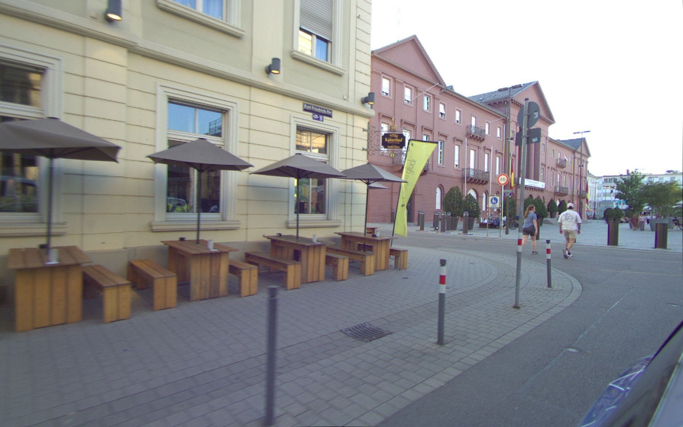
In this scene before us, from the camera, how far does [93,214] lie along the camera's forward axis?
5.67m

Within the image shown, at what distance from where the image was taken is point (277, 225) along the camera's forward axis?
8.14 m

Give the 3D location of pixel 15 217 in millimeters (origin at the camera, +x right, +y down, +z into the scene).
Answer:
(-4729, 111, 5197)

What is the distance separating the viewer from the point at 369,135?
1017 centimetres

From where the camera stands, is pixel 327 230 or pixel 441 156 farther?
pixel 441 156

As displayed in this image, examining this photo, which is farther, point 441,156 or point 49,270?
point 441,156

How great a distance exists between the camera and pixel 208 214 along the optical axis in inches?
286

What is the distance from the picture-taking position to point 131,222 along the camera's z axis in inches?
241

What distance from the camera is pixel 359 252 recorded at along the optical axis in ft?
31.4

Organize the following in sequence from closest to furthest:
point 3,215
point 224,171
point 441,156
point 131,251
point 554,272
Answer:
point 3,215, point 131,251, point 224,171, point 554,272, point 441,156

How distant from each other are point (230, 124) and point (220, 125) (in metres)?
0.23

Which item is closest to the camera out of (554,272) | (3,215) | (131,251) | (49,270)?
(49,270)

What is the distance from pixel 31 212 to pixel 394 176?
22.4 feet

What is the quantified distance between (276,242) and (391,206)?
84.6 ft

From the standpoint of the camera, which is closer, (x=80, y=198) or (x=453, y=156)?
(x=80, y=198)

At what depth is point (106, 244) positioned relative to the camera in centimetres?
579

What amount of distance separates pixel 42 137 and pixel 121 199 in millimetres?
1925

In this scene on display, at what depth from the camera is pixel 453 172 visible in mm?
40635

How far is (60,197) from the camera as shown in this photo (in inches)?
212

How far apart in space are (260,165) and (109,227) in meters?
3.11

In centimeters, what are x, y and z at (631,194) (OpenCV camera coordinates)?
(3098, -150, 3719)

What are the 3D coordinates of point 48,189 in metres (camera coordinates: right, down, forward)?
(-4.34, -0.29, 5.32)

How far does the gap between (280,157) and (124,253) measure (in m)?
3.69
